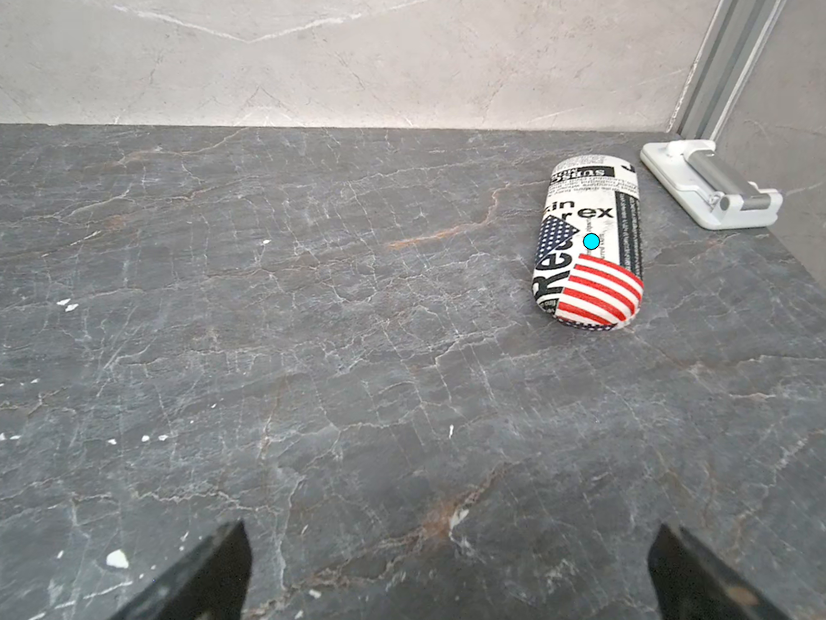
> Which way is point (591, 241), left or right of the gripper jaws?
right
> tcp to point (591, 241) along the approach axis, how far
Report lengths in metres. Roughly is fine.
about 0.17 m
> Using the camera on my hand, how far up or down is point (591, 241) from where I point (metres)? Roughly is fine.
up: 0.01 m
